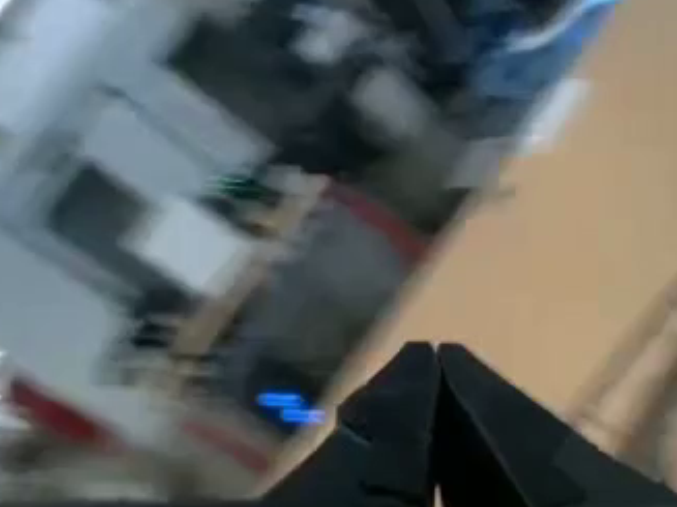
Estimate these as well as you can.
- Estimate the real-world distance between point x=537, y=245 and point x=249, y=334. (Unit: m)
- It's about 2.49 metres.
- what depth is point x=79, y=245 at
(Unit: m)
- Around 4.24 metres.
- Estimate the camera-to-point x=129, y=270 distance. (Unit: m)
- The camera is 4.28 metres from point x=129, y=270.
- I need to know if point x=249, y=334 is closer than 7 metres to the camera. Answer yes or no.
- Yes
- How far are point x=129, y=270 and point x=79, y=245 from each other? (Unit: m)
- Best guess: 0.33 metres.
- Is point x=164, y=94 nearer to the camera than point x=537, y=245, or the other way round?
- Point x=537, y=245, I think.
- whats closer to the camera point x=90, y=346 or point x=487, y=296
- Point x=487, y=296 sits closer.
